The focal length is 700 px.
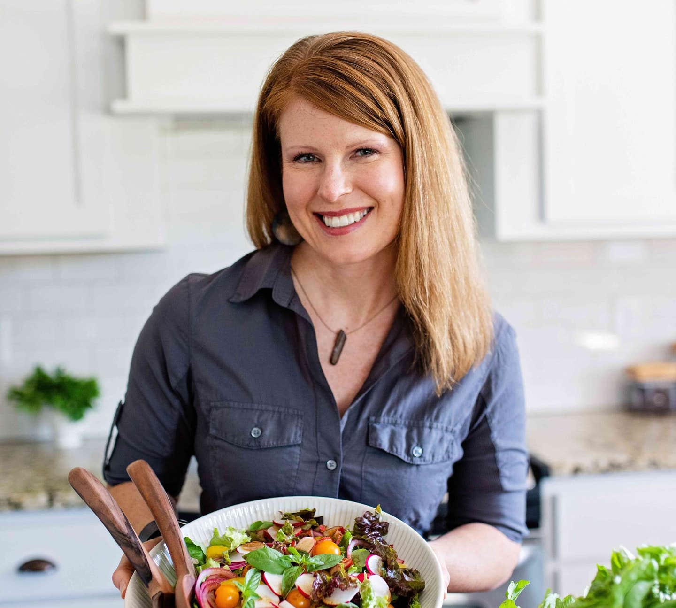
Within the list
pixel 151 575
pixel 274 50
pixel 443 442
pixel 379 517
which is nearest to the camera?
pixel 151 575

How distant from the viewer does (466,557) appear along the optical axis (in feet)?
3.50

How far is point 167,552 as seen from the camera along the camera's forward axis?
82 cm

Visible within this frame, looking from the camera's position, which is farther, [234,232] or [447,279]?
[234,232]

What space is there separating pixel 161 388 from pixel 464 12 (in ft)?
4.18

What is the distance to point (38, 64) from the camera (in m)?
1.80

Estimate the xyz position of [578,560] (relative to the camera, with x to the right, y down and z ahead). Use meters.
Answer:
(0.64, 0.68, 1.87)

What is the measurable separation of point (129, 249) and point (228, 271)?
2.64ft

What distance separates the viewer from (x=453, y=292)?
1138mm

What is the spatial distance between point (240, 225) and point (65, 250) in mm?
590

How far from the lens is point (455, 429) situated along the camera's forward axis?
3.71ft

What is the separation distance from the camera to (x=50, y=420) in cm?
215

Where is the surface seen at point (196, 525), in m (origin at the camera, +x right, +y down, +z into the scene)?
(-0.18, 0.28, 0.88)

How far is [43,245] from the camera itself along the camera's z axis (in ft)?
6.11

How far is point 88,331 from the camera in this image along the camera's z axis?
2.25 meters

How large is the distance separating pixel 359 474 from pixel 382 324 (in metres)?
0.26

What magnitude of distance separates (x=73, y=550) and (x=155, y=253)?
3.05 ft

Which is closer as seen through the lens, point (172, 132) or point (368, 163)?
point (368, 163)

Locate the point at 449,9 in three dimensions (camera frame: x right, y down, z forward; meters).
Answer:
(0.29, -0.75, 1.80)

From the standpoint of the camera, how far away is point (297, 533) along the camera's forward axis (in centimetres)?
87

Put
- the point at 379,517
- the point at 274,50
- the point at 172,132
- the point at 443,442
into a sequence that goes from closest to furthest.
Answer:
the point at 379,517, the point at 443,442, the point at 274,50, the point at 172,132

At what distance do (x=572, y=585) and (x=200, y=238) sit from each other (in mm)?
1487

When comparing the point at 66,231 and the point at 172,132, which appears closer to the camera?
the point at 66,231
